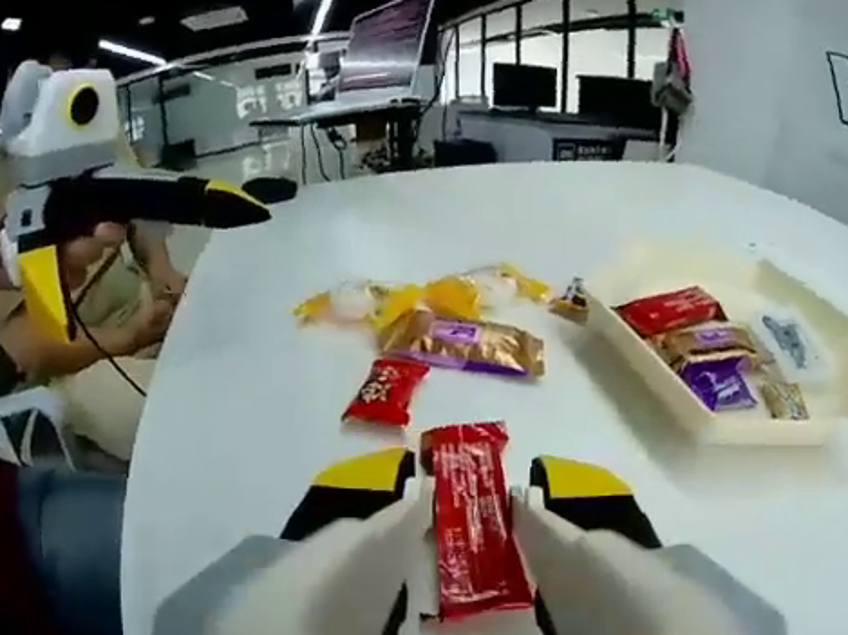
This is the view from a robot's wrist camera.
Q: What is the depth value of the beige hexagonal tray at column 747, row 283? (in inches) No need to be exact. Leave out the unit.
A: 10
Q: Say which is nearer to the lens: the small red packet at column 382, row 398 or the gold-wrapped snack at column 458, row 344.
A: small red packet
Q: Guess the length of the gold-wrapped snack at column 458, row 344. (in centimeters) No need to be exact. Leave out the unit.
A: 9
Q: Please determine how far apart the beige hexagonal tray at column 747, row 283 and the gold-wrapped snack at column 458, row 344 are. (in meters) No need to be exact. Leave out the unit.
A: 0.25
